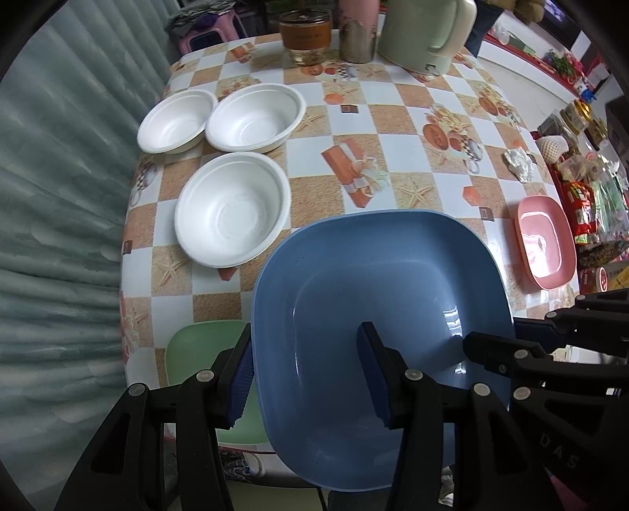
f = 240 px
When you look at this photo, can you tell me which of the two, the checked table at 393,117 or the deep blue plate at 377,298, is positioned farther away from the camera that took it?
checked table
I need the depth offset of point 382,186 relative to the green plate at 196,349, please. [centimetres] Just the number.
3.7
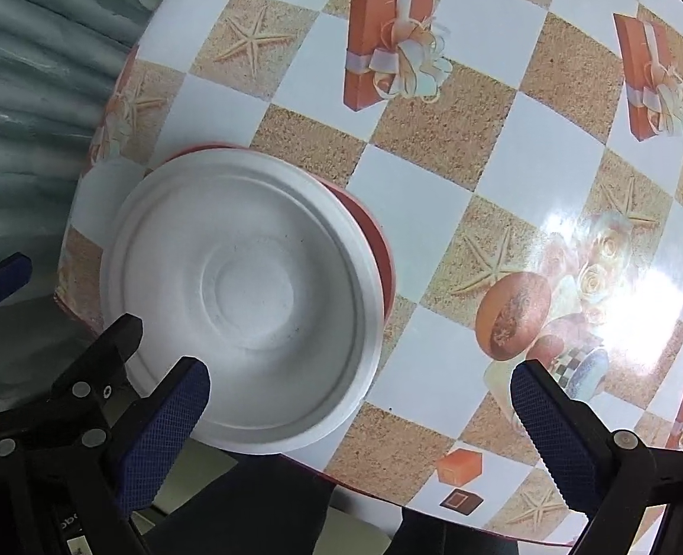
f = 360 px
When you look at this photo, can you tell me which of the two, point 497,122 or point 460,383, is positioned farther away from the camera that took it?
point 460,383
